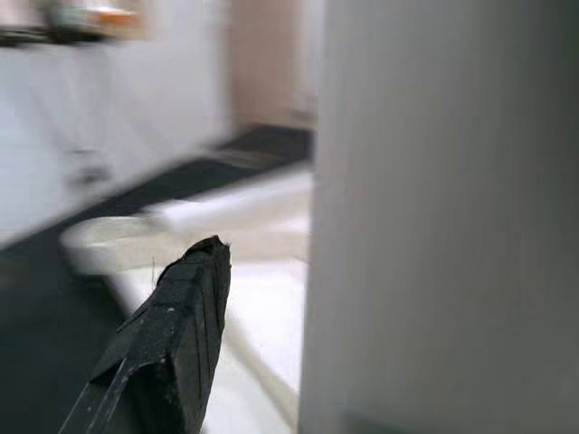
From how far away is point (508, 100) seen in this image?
2.09 inches

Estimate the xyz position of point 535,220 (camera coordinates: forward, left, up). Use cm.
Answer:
(5.4, -3.7, -0.1)

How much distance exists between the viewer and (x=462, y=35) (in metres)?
0.06

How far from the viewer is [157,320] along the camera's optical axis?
68mm

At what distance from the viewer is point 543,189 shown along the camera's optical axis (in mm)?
52

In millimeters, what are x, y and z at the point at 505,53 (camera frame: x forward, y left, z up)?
(53, -32, 23)

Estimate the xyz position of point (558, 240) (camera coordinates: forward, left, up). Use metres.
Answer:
(0.053, -0.039, -0.004)

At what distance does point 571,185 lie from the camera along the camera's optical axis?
0.167 feet

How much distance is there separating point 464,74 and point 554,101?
13mm

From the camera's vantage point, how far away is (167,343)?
63mm

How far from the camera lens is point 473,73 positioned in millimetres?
55

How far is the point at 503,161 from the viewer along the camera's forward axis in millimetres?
55

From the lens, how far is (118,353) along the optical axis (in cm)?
6.3
